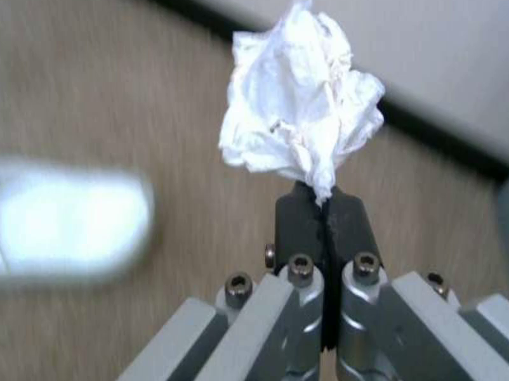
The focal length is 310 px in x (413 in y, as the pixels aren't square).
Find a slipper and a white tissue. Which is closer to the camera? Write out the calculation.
Slipper: pixel (59, 224), depth ≈ 28.2 cm
White tissue: pixel (303, 111), depth ≈ 12.5 cm
Compare the depths: 12.5 < 28.2
Closer: white tissue
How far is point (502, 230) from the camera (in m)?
0.472
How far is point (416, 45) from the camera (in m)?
0.452
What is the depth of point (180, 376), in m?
0.064
